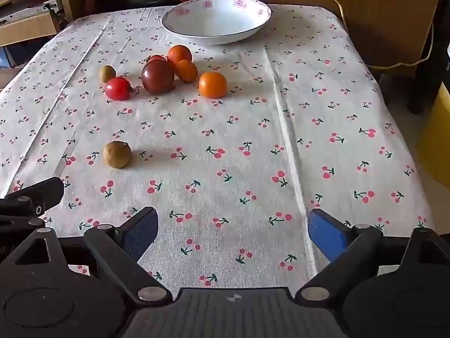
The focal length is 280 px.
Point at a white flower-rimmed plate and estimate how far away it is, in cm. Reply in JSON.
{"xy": [216, 19], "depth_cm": 43.8}
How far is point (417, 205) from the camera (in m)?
0.196
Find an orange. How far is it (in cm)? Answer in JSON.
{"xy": [212, 82], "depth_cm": 29.3}
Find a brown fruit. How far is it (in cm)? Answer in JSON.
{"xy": [116, 151], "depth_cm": 23.1}
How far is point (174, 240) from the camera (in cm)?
19.2
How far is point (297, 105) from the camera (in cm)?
29.2
